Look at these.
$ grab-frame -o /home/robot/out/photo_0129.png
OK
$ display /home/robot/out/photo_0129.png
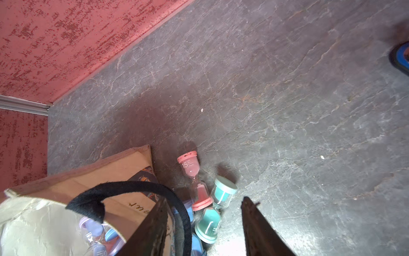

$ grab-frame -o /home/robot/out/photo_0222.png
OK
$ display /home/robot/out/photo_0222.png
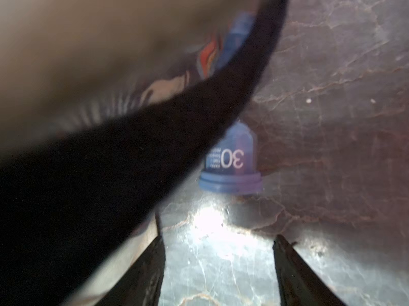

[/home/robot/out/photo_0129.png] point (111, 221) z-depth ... 0.140 m.
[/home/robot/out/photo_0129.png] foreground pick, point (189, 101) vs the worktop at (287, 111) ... The worktop at (287, 111).
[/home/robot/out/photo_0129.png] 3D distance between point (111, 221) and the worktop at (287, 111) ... 0.298 m.
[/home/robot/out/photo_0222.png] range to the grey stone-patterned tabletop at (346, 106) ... 0.111 m.
